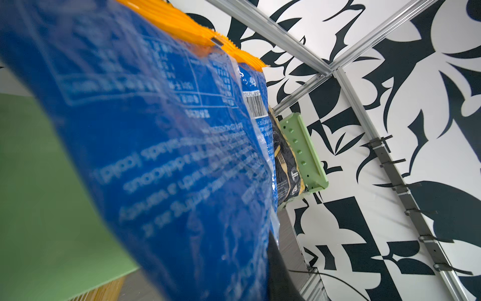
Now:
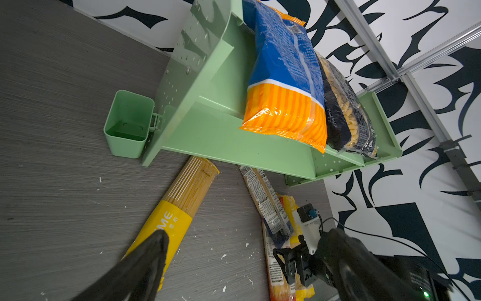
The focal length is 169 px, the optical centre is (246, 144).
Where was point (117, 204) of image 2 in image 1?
out of view
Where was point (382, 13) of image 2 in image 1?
[299, 18]
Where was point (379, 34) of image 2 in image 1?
[302, 37]
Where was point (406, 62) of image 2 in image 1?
[337, 57]
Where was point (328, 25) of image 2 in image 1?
[241, 37]
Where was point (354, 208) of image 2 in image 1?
[306, 205]
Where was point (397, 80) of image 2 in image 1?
[331, 75]
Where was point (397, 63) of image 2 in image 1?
[328, 59]
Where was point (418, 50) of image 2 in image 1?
[345, 45]
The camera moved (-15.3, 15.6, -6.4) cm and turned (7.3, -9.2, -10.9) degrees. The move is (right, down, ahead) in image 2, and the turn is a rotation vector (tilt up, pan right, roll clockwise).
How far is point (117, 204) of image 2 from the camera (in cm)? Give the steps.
Same point in image 1: out of view, so can't triangulate
Estimated depth: about 32.5 cm
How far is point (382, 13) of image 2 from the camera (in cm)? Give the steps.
Same point in image 1: (299, 18)
Lens distortion: small, but non-square pixels can throw off triangulation
Estimated depth: about 51.3 cm
